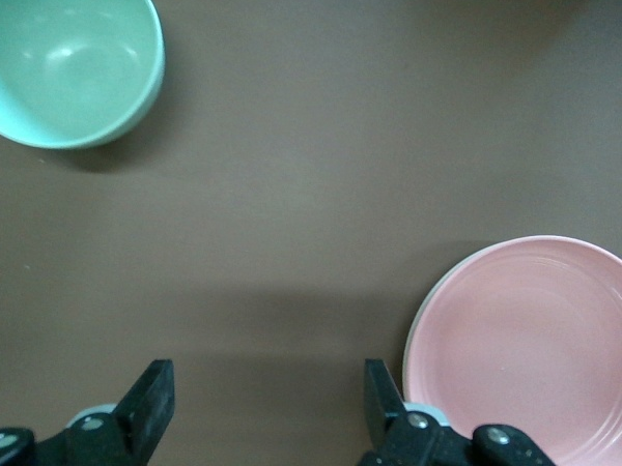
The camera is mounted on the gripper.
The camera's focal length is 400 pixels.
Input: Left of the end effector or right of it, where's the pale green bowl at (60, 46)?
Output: Left
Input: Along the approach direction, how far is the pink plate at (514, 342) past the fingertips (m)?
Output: 0.142 m
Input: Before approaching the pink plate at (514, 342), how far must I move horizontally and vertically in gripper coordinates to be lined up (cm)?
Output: Right by 18.2 cm, down by 4.4 cm
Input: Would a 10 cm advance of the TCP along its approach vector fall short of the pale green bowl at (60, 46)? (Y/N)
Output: Y
